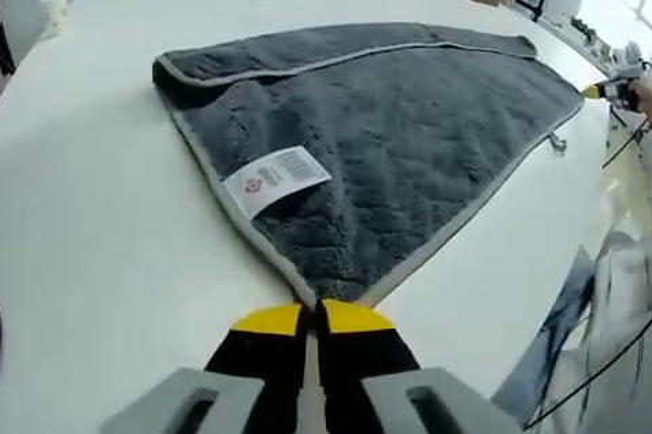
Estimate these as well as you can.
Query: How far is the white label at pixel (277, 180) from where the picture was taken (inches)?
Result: Its depth is about 6.0 in.
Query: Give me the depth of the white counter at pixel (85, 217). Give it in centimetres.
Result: Around 13.9 cm.
